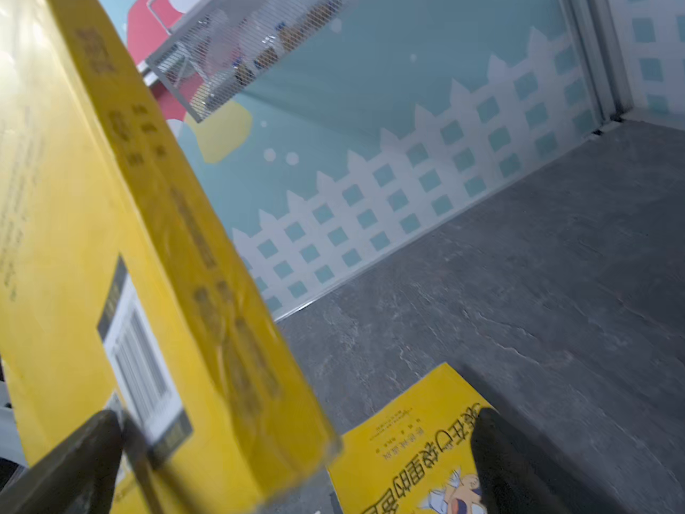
**Question:** Distance between end-effector fingertips and the yellow book at pixel (127, 313)? (Unit: cm)
**Answer:** 5.3 cm

